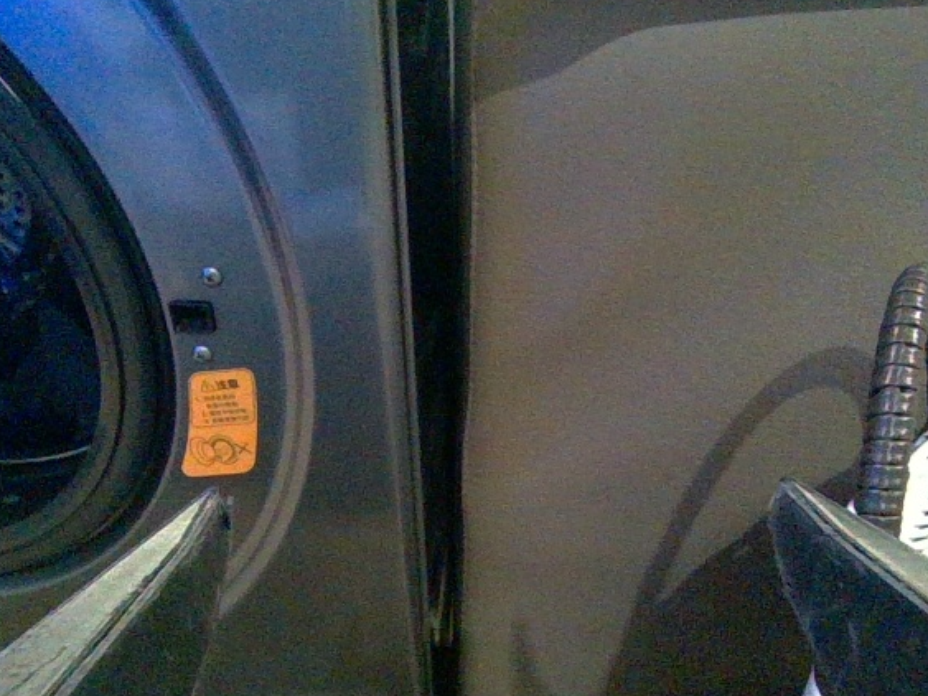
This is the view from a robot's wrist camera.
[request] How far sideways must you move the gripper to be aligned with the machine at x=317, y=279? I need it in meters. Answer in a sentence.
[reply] The left/right gap between the gripper fingers and the machine at x=317, y=279 measures 0.054 m to the left.
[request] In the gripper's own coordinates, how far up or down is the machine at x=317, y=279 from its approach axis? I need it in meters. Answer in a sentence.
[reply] The TCP, moving up or down in gripper coordinates to center on the machine at x=317, y=279, needs to go 0.037 m down.
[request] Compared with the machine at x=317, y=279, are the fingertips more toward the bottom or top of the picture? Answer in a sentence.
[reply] The fingertips are closer to the bottom edge than the machine at x=317, y=279.
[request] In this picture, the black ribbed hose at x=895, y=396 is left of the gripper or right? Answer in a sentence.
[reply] The side of the gripper that the black ribbed hose at x=895, y=396 is on is the right.
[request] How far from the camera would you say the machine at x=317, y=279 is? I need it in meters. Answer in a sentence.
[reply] In camera coordinates, the machine at x=317, y=279 has a depth of 0.264 m.
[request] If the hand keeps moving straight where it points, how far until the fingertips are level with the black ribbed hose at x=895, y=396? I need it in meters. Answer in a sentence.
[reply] Along the gripper's pointing direction, the black ribbed hose at x=895, y=396 lies ahead of the fingertips by 0.065 m.
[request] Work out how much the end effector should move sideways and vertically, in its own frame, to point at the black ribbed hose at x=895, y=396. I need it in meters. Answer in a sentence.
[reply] To center the black ribbed hose at x=895, y=396 on the tool axis, the gripper moves 0.113 m to the right and 0.025 m down.
